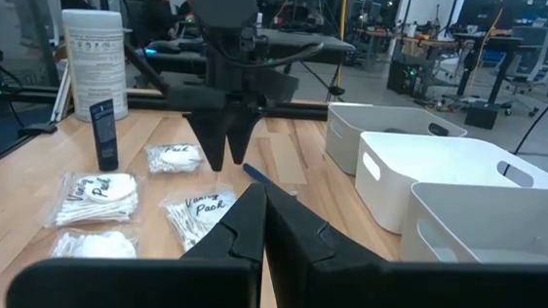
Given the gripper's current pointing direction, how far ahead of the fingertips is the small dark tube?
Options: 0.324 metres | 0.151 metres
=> 0.324 metres
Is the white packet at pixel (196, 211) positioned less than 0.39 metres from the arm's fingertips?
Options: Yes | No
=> Yes
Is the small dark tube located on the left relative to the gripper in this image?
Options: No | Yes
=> Yes
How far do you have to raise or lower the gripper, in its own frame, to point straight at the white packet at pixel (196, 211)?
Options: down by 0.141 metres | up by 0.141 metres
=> down by 0.141 metres
